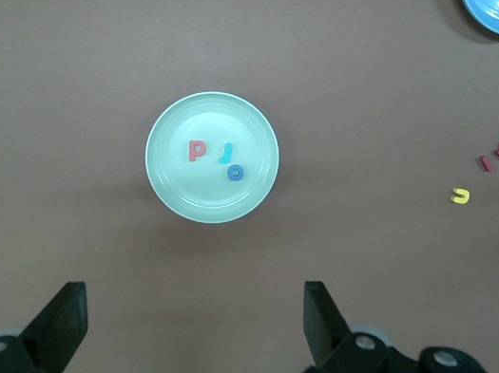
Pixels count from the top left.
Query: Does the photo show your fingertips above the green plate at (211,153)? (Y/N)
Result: N
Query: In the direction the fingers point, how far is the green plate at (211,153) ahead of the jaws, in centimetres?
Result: Around 40.0 centimetres
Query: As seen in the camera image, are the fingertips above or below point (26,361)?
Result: Above
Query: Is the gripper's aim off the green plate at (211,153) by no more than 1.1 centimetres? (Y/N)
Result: N
